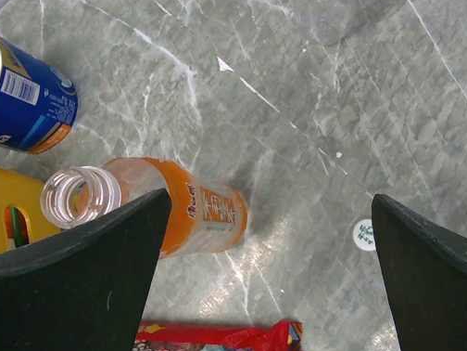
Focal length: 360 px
To slide the red snack packet @ x=168, y=350 horizontally in the image until it touches the white cap @ x=363, y=238, which way does the red snack packet @ x=168, y=350 move, right or left? -> right
Measuring distance in pixels from the image's bottom edge, which of the red snack packet @ x=168, y=350 or the orange drink bottle @ x=207, y=222 is closer? -> the red snack packet
Splitting the image down the middle, would the right piece hold less or more of the white cap @ x=363, y=238 than the left piece? -> more
If you had to nudge the orange drink bottle @ x=207, y=222 into the gripper's reach, which direction, left or right, in the camera frame would you nudge it? -> right
